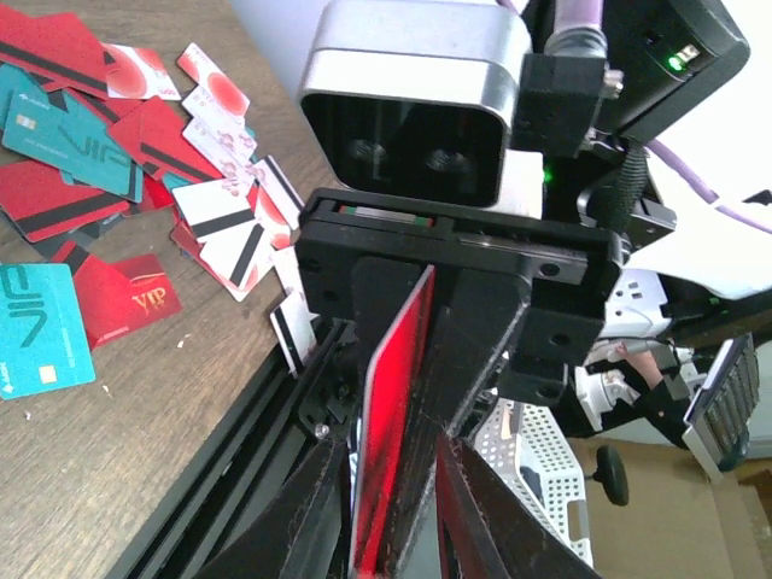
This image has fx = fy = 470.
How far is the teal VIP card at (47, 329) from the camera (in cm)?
32.2
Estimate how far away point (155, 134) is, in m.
0.432
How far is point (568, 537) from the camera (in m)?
0.834
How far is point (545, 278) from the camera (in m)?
0.144
